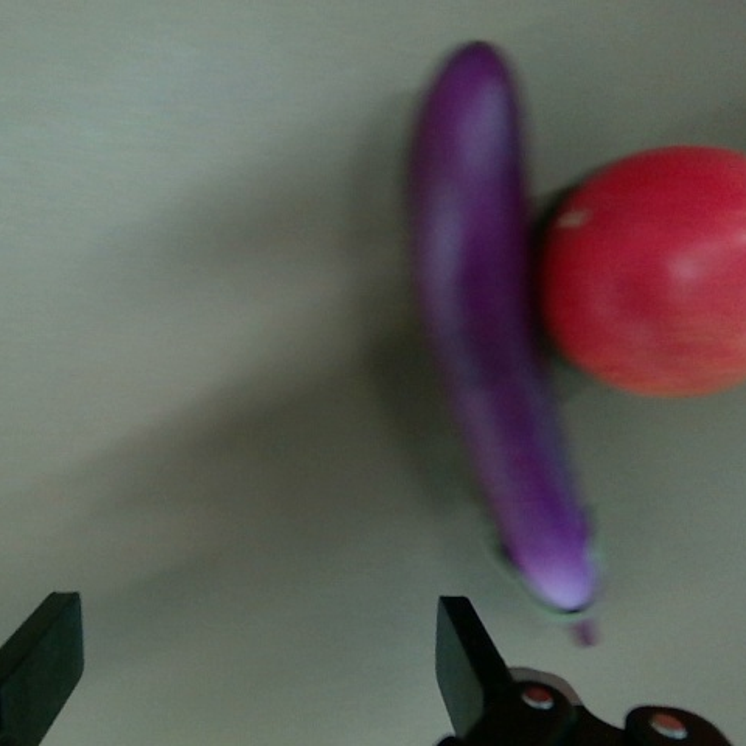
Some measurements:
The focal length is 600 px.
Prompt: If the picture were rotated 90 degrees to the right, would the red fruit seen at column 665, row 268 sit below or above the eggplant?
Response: below

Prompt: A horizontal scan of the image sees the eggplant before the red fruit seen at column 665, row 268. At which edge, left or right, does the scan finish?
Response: right

